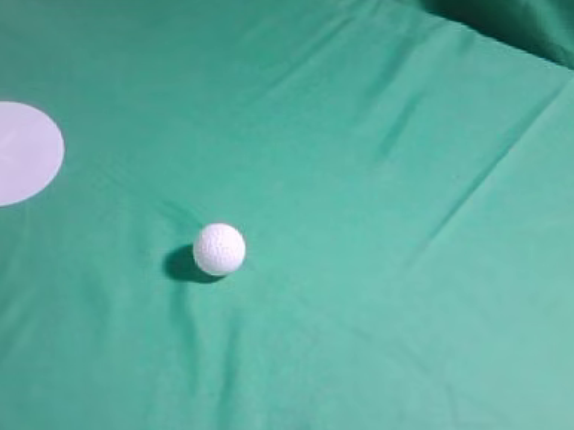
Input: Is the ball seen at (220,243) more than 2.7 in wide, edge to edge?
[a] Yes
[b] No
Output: b
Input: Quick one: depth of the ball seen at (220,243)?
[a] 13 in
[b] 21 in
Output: b
